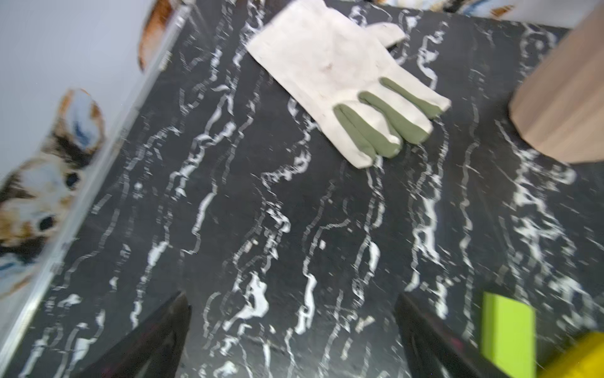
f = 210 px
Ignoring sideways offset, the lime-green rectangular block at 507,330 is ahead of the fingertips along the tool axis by 4.8 cm.
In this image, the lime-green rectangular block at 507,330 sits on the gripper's right.
